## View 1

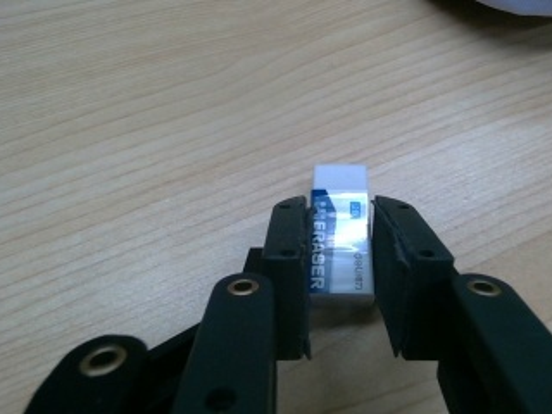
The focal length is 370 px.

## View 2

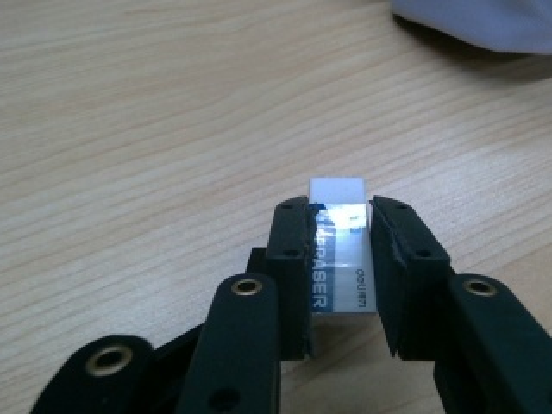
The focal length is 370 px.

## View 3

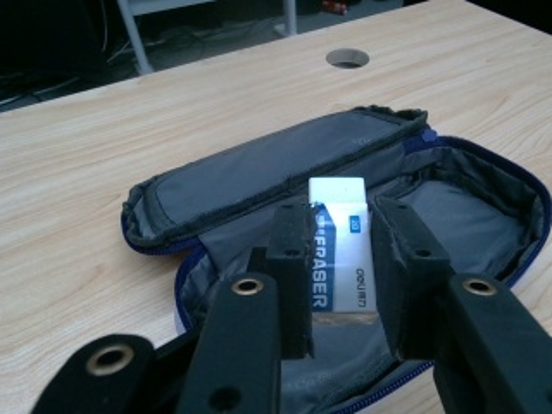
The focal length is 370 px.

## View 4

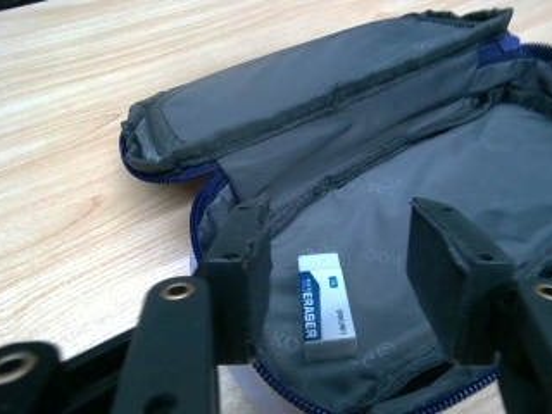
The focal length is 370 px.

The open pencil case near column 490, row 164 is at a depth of 18.7 centimeters.
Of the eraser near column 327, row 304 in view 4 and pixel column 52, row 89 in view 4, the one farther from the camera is pixel column 52, row 89 in view 4.
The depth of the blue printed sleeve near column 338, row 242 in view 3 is 10.6 centimeters.
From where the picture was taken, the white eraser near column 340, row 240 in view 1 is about 9.4 centimeters away.
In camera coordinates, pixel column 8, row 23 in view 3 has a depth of 134.4 centimeters.
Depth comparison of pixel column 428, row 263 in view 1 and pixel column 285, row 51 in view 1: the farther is pixel column 285, row 51 in view 1.
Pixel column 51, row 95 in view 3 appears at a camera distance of 152.6 centimeters.
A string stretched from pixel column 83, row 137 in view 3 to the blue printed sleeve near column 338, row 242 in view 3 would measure 31.7 centimeters.
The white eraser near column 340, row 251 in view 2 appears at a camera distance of 9.9 centimeters.
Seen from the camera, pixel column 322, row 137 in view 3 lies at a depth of 27.1 centimeters.
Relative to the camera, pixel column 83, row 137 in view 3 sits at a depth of 34.8 centimeters.
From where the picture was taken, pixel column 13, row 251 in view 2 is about 13.3 centimeters away.
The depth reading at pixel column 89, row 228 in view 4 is 19.6 centimeters.
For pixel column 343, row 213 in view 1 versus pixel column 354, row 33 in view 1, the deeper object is pixel column 354, row 33 in view 1.
